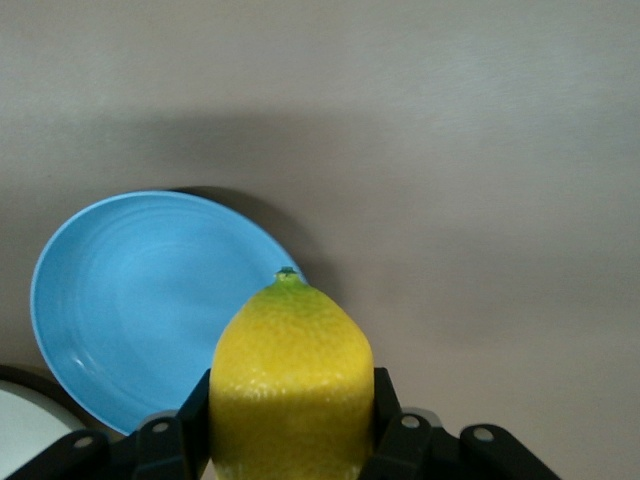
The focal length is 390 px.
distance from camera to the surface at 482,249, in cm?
About 25.5 cm.
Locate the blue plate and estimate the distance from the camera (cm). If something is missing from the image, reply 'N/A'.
130,299, 27.9 cm
